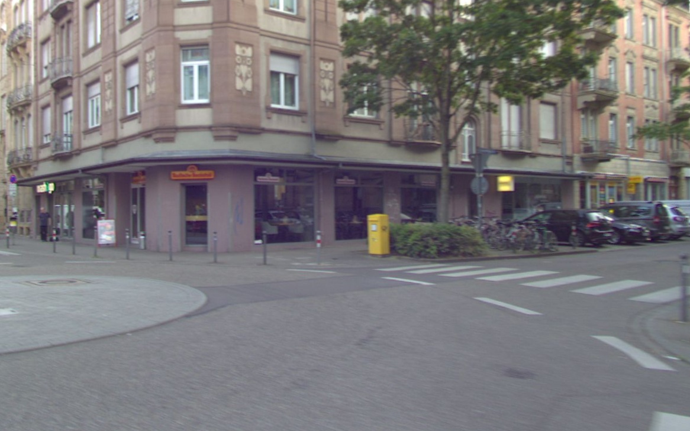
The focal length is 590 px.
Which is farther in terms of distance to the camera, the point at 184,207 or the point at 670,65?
the point at 670,65

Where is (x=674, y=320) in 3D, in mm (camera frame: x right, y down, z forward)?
(4415, 1388, 8969)

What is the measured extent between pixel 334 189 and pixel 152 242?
7305 mm

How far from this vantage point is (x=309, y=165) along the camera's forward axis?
20.9 m

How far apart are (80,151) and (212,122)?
9543mm

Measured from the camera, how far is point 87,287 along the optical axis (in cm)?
1004

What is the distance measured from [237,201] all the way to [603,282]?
37.1 ft

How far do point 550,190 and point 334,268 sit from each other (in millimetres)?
22316

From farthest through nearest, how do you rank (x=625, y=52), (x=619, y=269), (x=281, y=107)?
(x=625, y=52) → (x=281, y=107) → (x=619, y=269)

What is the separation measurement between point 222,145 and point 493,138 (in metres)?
15.7

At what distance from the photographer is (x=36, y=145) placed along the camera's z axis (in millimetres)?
30599

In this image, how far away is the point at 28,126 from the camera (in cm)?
3252

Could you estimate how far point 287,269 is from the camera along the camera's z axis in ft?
52.6

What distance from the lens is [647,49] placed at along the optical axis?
43.6 metres

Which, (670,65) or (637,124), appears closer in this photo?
(637,124)

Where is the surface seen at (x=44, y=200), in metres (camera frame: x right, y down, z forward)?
(-15.94, -0.72, 29.33)

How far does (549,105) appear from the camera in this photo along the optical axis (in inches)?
1383

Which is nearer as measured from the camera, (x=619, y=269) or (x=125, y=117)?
(x=619, y=269)

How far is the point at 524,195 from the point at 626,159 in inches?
301

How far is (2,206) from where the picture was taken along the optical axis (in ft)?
122

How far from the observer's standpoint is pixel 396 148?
1021 inches

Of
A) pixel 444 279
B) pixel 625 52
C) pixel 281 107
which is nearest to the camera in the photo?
pixel 444 279

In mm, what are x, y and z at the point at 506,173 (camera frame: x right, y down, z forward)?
(7438, -1942, 29494)
